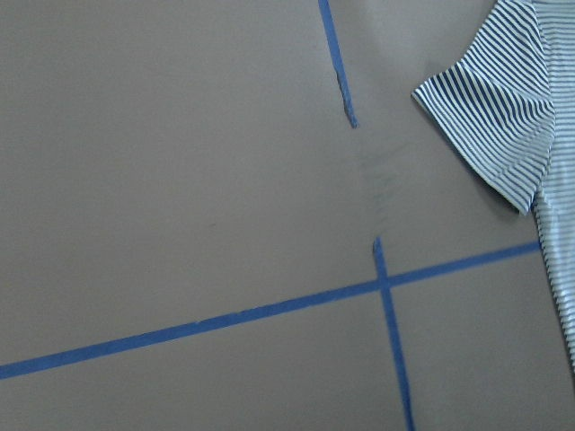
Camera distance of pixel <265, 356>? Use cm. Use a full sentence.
Pixel <265, 356> is at a depth of 35.2cm.
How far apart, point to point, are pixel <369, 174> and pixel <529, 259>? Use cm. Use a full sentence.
Taking depth into account, pixel <369, 174> and pixel <529, 259> are 18.8cm apart.
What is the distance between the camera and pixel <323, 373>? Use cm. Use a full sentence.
From the look of it, pixel <323, 373> is 36.1cm from the camera.
